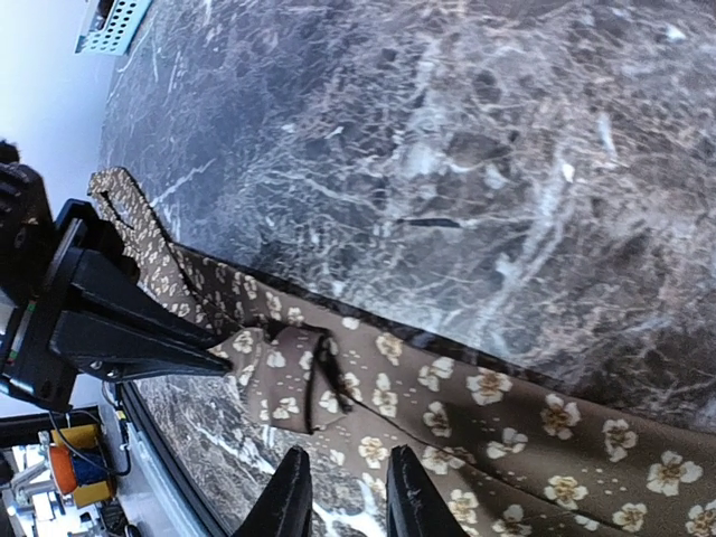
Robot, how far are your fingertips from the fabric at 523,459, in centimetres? Distance from the claw tips to the fabric at 523,459 is estimated at 4.6 cm.
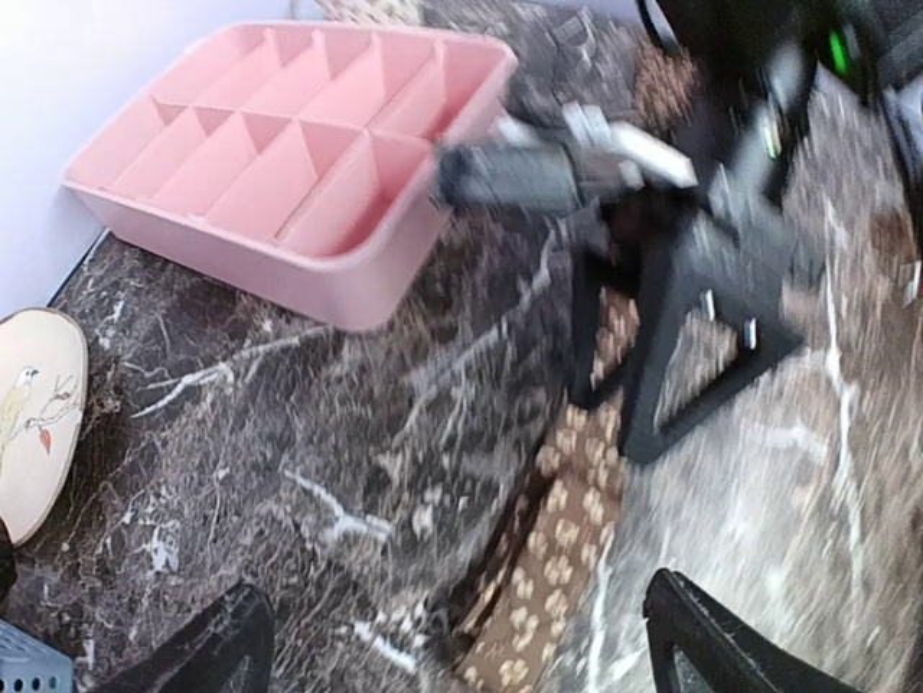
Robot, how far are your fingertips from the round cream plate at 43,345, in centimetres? Distance from the claw tips to the round cream plate at 43,345 is estimated at 38.2 cm.
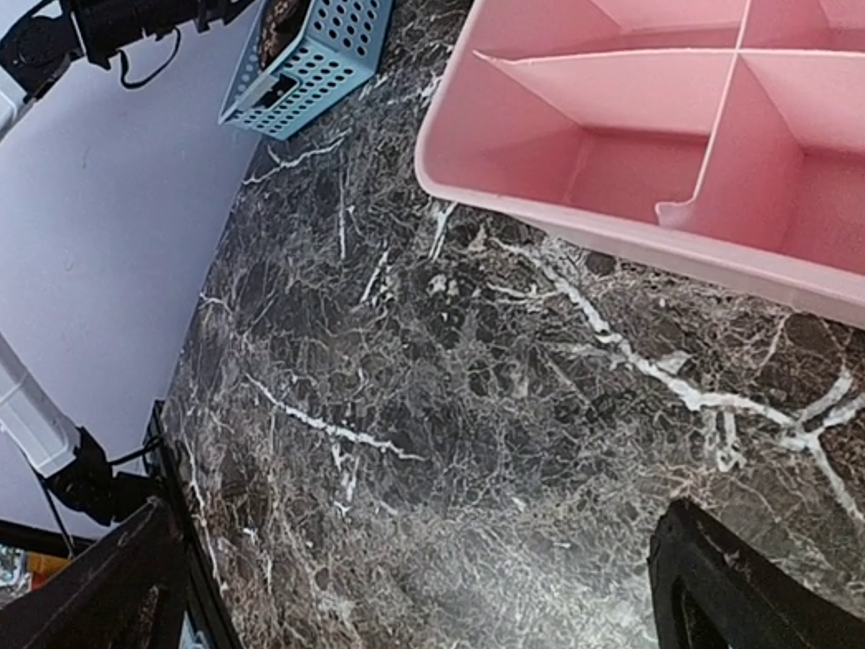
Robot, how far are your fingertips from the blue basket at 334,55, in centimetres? Distance from the claw tips to the blue basket at 334,55 is estimated at 43.9 cm.
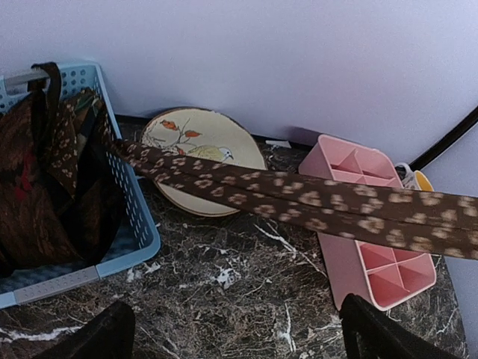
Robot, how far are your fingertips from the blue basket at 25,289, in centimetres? Distance from the claw tips to the blue basket at 25,289 is estimated at 18.1 cm.
